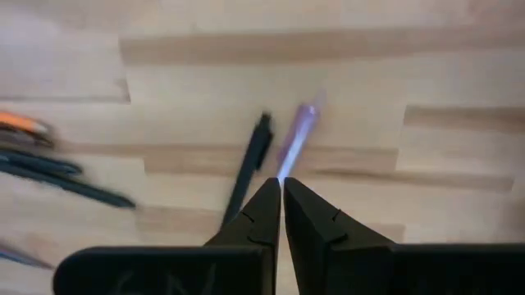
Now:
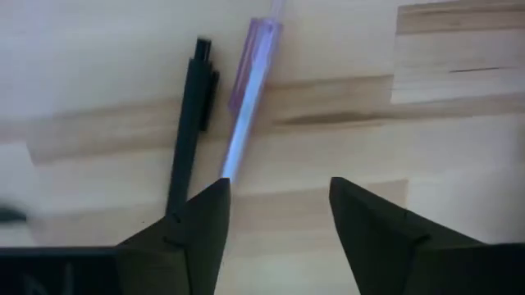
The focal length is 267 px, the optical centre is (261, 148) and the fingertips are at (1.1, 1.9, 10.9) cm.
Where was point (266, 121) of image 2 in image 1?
[302, 169]
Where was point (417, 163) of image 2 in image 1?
[413, 214]
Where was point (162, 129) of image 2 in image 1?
[229, 164]
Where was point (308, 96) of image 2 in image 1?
[334, 156]
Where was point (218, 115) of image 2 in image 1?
[268, 162]
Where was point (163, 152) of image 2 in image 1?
[227, 179]
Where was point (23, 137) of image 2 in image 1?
[141, 155]
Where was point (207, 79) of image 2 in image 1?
[265, 137]
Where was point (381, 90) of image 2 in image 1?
[389, 160]
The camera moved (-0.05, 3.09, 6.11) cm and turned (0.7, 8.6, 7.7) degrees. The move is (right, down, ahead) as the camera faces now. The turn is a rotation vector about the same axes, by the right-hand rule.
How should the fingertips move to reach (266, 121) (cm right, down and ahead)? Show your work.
Same point in image 1: (302, 169)
Lens distortion: small
With the camera's turn undone = (302, 169) rotated by (-0.7, -8.6, -7.7) degrees = (264, 169)
Parallax in y = 169 - 121 = 48 px
Pixels from centre = 169 - 148 = 21 px
Depth = (focal length * move down - pixels from centre * move ahead) / parallax = (267 * 3.09 - 21 * 6.11) / 48 = (825.03 - 128.31) / 48 = 696.72 / 48 = 14.5 cm
Right of the camera = (x - centre x) * depth / focal length = (266 - 261) * 14.5 / 267 = 0.3 cm
Down from the camera = (y - centre y) * depth / focal length = (121 - 148) * 14.5 / 267 = -1.5 cm
Offset = (right, down, depth) - fingertips = (0.3, -1.5, 14.5) - (1.1, 1.9, 10.9) = (-0.8, -3.4, 3.6) cm
If I closed now, would that point be between the fingertips? no
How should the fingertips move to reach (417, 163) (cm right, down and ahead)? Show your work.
Same point in image 1: (413, 214)
Lens distortion: small
With the camera's turn undone = (413, 214) rotated by (-0.7, -8.6, -7.7) degrees = (371, 196)
Parallax in x = 371 - 417 = -46 px
Pixels from centre = 371 - 261 = 110 px
Depth = (focal length * move right - pixels from centre * move ahead) / parallax = (267 * (-0.05) - 110 * 6.11) / (-46) = (-13.35 - 672.1) / (-46) = -685.45 / (-46) = 14.9 cm
Right of the camera = (x - centre x) * depth / focal length = (417 - 261) * 14.9 / 267 = 8.7 cm
Down from the camera = (y - centre y) * depth / focal length = (163 - 148) * 14.9 / 267 = 0.8 cm
Offset = (right, down, depth) - fingertips = (8.7, 0.8, 14.9) - (1.1, 1.9, 10.9) = (7.6, -1.1, 4.0) cm
If I closed now, would that point be between the fingertips? no
